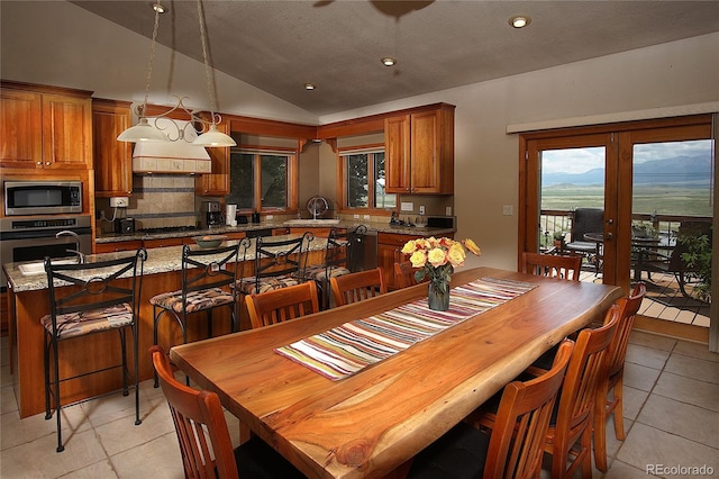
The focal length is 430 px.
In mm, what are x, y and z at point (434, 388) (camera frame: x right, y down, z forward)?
(223, 445, 1285)

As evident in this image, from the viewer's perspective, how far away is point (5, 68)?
4.29 metres

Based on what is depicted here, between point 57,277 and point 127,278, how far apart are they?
1.91 feet

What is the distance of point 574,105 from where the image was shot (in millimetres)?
4277

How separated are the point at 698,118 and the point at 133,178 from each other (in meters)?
5.73

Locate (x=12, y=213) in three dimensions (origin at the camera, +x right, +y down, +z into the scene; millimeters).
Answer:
(-3158, -241, 3920)

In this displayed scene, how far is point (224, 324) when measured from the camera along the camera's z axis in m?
3.37

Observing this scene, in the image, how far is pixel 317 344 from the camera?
1.64 meters

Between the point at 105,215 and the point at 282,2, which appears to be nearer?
the point at 282,2

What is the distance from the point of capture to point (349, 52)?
4.69 m

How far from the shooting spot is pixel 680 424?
8.09ft

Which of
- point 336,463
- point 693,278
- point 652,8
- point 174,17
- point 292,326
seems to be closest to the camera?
point 336,463

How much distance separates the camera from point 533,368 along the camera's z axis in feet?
6.76

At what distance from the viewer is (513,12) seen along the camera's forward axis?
351 centimetres

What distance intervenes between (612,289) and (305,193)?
5212mm

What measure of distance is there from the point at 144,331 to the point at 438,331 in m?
2.19

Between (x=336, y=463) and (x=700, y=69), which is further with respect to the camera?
(x=700, y=69)

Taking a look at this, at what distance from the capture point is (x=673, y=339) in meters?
3.86

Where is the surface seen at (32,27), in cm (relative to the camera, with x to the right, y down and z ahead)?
(-337, -218, 442)

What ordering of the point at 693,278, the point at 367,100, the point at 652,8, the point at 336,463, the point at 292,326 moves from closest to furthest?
the point at 336,463 < the point at 292,326 < the point at 652,8 < the point at 693,278 < the point at 367,100

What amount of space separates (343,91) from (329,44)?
4.21 feet

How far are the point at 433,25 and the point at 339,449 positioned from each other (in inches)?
152

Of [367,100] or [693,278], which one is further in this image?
[367,100]
